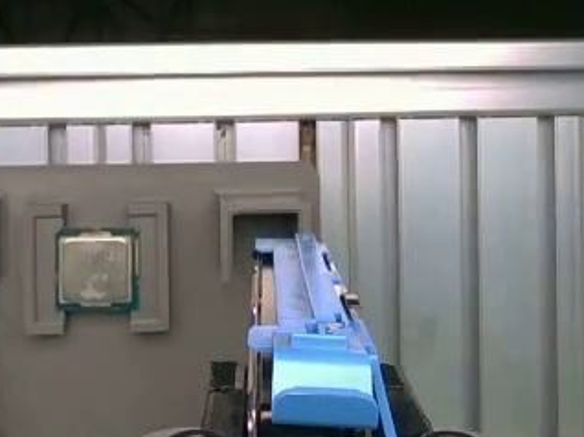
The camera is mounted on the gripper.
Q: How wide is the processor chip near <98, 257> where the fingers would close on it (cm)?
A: 3.5 centimeters
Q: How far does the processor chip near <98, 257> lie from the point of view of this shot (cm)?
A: 32.5 centimeters
